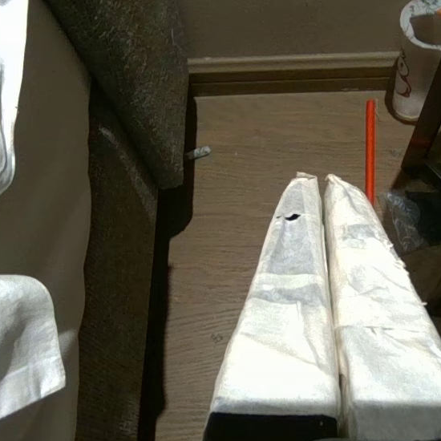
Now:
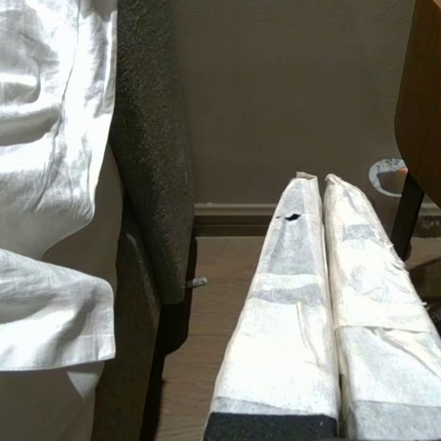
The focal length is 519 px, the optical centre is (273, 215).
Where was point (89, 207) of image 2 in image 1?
[5, 162]
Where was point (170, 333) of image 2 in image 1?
[173, 213]
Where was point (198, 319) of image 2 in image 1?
[203, 195]
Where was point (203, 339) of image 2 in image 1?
[210, 219]
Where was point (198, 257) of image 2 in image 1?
[198, 122]
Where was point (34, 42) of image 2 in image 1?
out of view
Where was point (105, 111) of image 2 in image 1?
out of view
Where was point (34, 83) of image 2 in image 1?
out of view
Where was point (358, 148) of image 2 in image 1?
out of view
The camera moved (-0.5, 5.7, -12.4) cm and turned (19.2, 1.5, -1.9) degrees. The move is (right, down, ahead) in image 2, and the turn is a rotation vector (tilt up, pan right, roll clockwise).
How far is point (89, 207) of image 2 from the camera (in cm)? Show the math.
In image 1: (5, 162)
Lens distortion: small
With the camera's turn undone = (5, 162) rotated by (-19.2, -1.5, 1.9) degrees = (-19, 329)
Disparity in y = 329 - 207 = 122 px
Pixels from centre = 329 - 215 = 114 px
Depth = (focal length * move down - pixels from centre * move ahead) / disparity = (519 * 5.7 - 114 * (-12.4)) / 122 = (2958.3 - (-1413.6)) / 122 = 4371.9 / 122 = 35.8 cm
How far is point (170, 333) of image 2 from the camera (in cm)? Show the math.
In image 1: (173, 213)
Lens distortion: small
With the camera's turn undone = (173, 213) rotated by (-19.2, -1.5, 1.9) degrees = (150, 390)
Disparity in y = 390 - 333 = 57 px
Pixels from centre = 390 - 215 = 175 px
Depth = (focal length * move down - pixels from centre * move ahead) / disparity = (519 * 5.7 - 175 * (-12.4)) / 57 = (2958.3 - (-2170)) / 57 = 5128.3 / 57 = 90.0 cm
